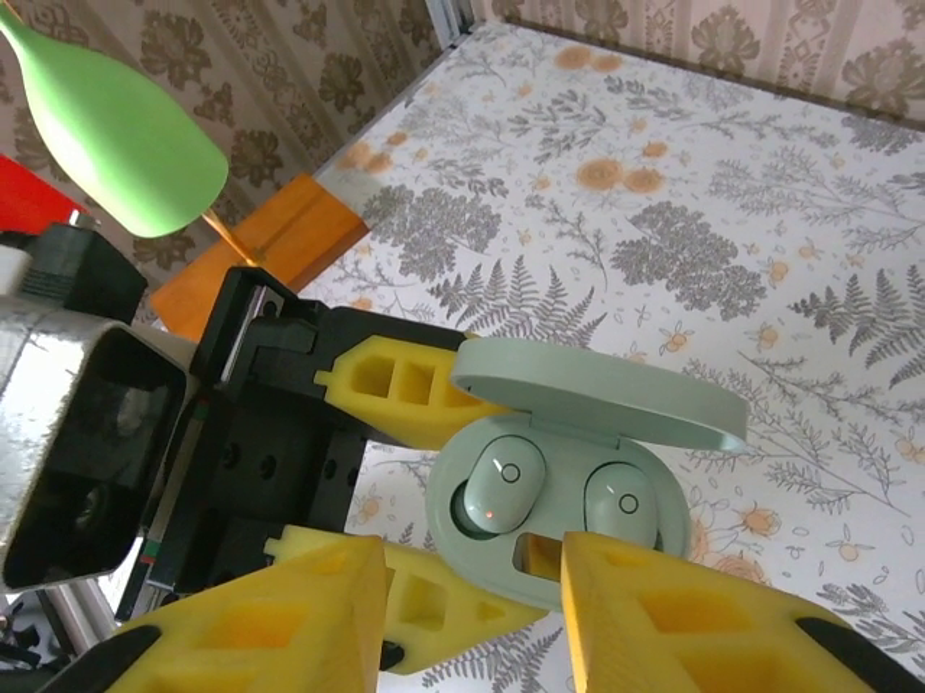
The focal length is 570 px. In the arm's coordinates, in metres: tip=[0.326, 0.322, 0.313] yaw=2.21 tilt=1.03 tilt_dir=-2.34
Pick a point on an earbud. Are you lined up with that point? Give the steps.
Earbud: at (509, 475)
Where the gripper would land if lowered vertically: (512, 591)
Gap right in the image ≈ 0.003 m
Gap up in the image ≈ 0.022 m
Image right, in the arm's axes = (cos(yaw), sin(yaw)) = (cos(2.21), sin(2.21)) = (-0.597, 0.803)
Image up, in the arm's axes = (-sin(yaw), cos(yaw)) = (-0.803, -0.597)
Move = gap right * image right + gap up * image up = 0.003 * (-0.597, 0.803) + 0.022 * (-0.803, -0.597) = (-0.019, -0.011) m
Goal = tip + move = (0.326, 0.322) + (-0.019, -0.011) = (0.307, 0.311) m
Length of the move = sqrt((-0.019)^2 + (-0.011)^2) = 0.022 m
Lined up (within 0.02 m)? 0.022 >= 0.02, so no
